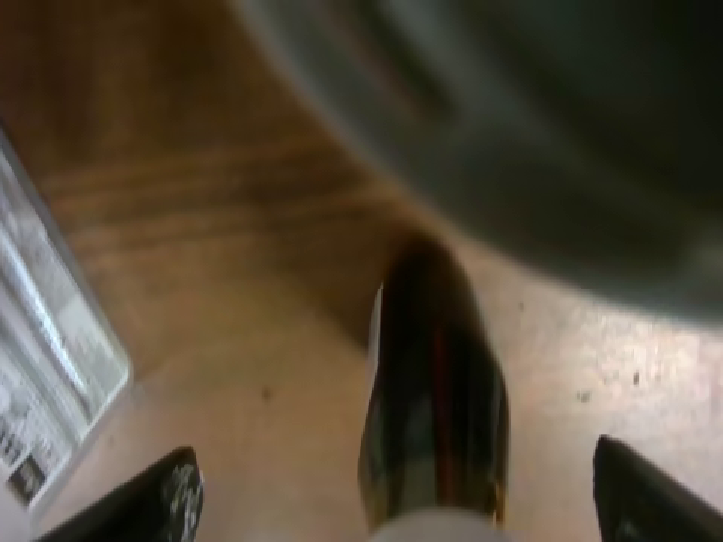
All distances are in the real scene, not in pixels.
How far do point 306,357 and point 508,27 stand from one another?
0.123 meters

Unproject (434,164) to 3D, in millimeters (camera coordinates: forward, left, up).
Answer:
(142, -22, 31)

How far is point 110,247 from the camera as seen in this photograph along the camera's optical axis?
0.534ft

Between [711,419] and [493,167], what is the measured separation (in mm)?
135

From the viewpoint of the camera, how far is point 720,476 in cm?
19.2

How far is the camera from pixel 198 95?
0.139m

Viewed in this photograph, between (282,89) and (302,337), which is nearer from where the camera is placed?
(282,89)

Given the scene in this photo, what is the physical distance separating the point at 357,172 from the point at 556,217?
61 mm

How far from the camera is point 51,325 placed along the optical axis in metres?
0.146

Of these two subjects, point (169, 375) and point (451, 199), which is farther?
point (169, 375)

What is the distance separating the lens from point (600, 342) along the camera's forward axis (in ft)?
0.548

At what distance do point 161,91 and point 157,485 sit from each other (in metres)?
0.109

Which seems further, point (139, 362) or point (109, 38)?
point (139, 362)

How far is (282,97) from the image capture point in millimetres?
137

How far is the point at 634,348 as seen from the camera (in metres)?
0.167

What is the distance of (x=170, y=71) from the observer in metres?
0.136

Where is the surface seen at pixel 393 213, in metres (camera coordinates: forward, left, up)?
(0.150, -0.010, 0.018)
